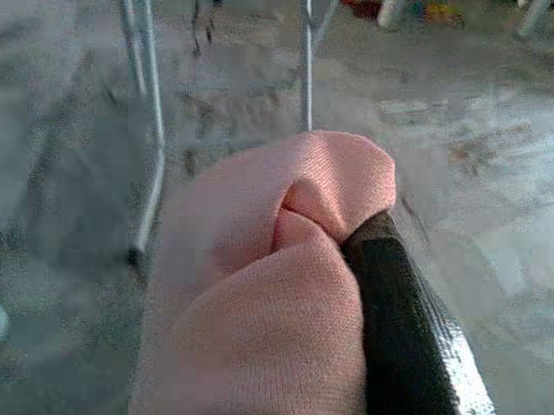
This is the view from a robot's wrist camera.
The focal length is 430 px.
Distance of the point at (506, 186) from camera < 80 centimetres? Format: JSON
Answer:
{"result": false}
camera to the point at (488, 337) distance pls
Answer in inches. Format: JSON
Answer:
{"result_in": 32.7}
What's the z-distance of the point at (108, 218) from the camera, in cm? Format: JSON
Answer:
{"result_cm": 92.7}
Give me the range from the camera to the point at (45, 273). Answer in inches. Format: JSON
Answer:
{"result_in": 33.2}
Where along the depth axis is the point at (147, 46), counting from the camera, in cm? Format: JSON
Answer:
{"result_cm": 79.8}
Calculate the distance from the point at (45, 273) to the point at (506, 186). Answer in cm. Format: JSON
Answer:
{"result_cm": 111.8}
